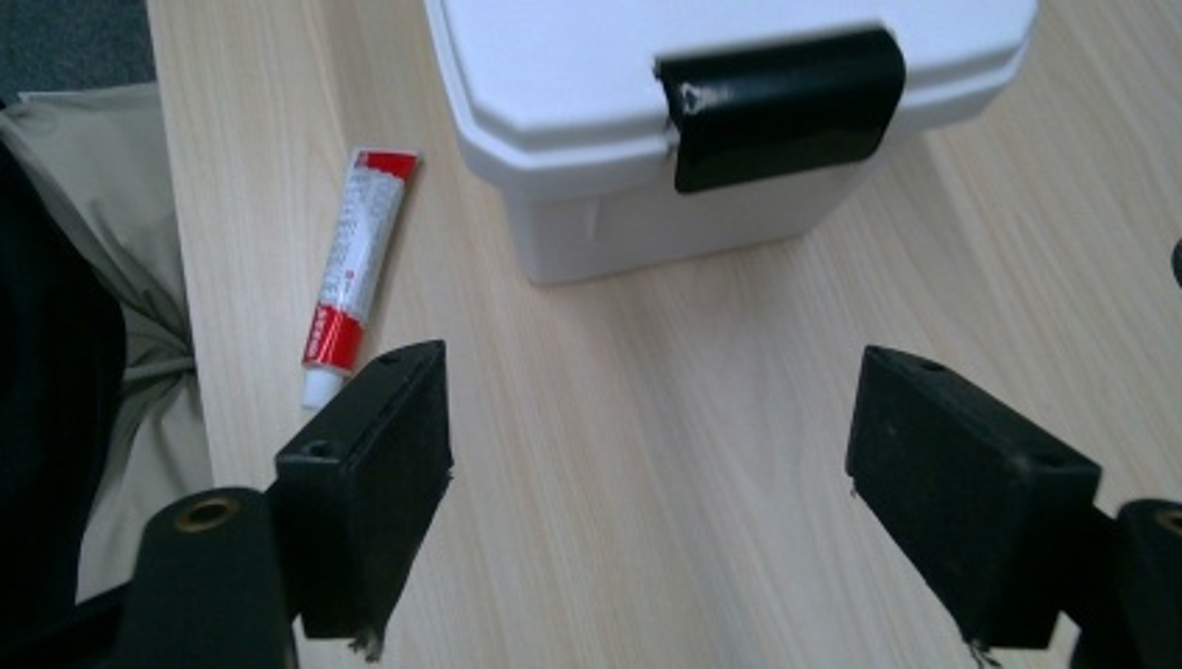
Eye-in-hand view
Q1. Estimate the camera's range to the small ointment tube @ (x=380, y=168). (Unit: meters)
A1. Approximately 0.298 meters

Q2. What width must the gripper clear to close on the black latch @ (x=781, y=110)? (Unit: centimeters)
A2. Approximately 3.6 centimeters

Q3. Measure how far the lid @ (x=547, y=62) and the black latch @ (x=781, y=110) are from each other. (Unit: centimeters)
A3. Approximately 6.5 centimeters

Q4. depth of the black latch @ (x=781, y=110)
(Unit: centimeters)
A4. Approximately 16.6 centimeters

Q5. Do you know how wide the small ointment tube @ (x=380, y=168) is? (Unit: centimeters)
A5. Approximately 2.2 centimeters

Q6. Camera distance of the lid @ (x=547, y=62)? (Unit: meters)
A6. Approximately 0.161 meters

